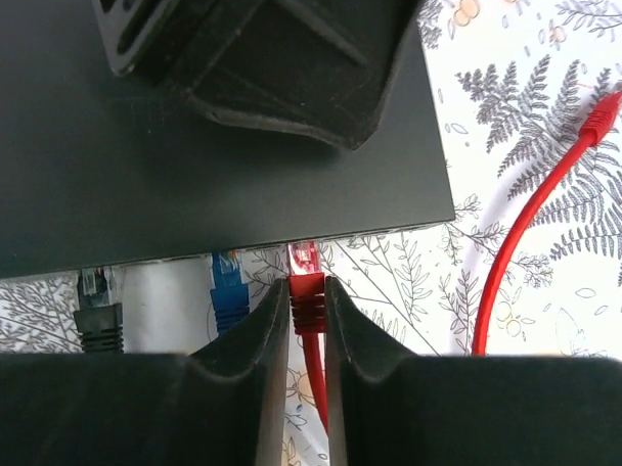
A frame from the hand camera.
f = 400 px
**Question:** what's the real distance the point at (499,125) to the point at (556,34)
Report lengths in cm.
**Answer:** 5.9 centimeters

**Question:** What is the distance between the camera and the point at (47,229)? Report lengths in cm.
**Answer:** 13.3 centimeters or so.

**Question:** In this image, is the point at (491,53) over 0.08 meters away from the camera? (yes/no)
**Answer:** yes

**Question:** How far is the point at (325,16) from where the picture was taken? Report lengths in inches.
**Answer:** Looks like 3.0 inches.

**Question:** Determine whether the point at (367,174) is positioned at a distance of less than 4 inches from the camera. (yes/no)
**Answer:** no

